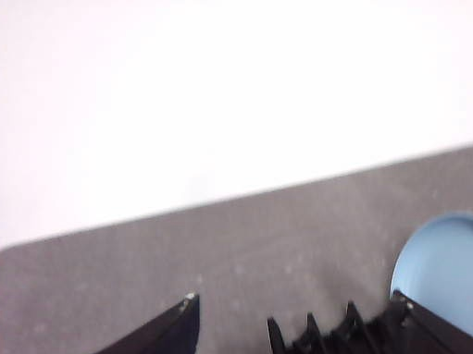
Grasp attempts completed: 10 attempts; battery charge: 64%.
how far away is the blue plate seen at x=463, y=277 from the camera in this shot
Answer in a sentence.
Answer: It's about 502 mm away.
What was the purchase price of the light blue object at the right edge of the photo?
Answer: The photo cannot show this.
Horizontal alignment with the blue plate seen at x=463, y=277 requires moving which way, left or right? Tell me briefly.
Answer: Right, I think.
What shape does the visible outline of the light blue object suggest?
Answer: Round, with a curved rim
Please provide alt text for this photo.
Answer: A light blue dish, partly in view, rests on a grey surface near dark gripper fingers, with a bright white area above.
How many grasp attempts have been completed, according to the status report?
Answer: 10 attempts
